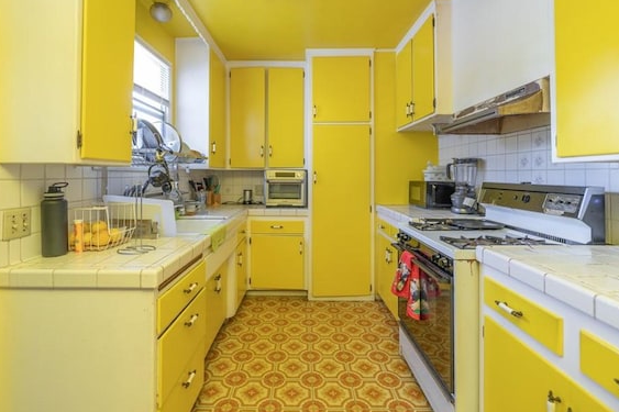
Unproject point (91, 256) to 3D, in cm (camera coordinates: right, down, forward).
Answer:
(-88, 21, 128)

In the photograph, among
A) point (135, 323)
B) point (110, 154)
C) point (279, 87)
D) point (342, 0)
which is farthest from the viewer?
point (279, 87)

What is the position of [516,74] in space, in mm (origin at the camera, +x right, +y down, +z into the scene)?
(1013, -647, 1608)

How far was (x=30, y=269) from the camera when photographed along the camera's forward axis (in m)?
1.11

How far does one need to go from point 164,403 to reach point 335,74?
2.93 m

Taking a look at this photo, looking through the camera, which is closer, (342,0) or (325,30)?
(342,0)

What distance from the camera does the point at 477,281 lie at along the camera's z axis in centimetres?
136

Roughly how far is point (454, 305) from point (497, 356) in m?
0.23

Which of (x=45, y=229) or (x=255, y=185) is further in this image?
(x=255, y=185)

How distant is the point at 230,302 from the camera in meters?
2.64

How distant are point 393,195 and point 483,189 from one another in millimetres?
1099

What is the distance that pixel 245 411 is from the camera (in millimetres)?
1636

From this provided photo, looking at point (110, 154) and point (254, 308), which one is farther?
point (254, 308)

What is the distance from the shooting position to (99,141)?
4.07 ft

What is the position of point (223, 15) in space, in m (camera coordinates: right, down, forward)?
(-0.67, -1.49, 2.51)

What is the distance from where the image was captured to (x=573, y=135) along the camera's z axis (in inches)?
48.1

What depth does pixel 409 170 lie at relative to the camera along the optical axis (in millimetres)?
3201

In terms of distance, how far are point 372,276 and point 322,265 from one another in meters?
0.49

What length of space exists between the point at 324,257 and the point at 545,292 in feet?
7.47

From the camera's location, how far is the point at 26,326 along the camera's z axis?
1105 millimetres

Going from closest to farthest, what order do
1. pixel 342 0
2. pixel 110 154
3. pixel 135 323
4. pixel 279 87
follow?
pixel 135 323, pixel 110 154, pixel 342 0, pixel 279 87

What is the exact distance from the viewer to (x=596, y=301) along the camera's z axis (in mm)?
784

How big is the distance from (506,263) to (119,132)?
1612 mm
